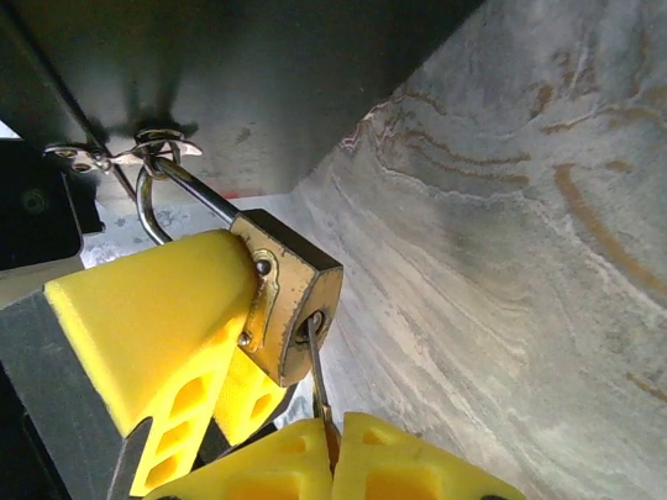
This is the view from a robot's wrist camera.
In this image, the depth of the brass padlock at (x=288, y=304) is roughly 0.100 metres.
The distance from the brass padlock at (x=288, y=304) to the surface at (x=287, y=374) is 0.017 metres.
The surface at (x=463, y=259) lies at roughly 0.098 metres from the camera.
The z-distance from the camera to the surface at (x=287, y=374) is 0.106 metres.
